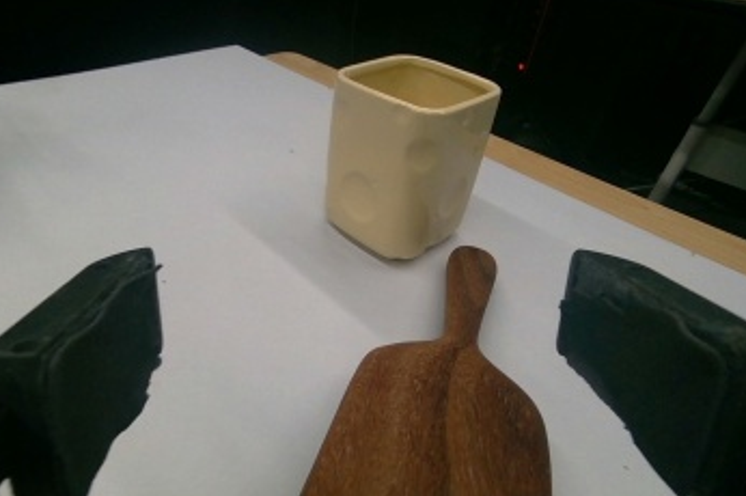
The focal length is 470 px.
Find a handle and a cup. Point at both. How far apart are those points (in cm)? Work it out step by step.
Handle: pixel (473, 266), depth: about 28.2 cm
Cup: pixel (404, 158), depth: about 26.2 cm
Gap across the image: about 7.6 cm
Depth gap = 28.2 - 26.2 = 2.0 cm
Distance = sqrt(gap across the image^2 + depth gap^2) = sqrt(7.6^2 + 2.0^2) = 7.9 cm
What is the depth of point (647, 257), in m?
0.341
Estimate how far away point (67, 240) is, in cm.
31.2
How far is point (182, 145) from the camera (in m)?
0.427
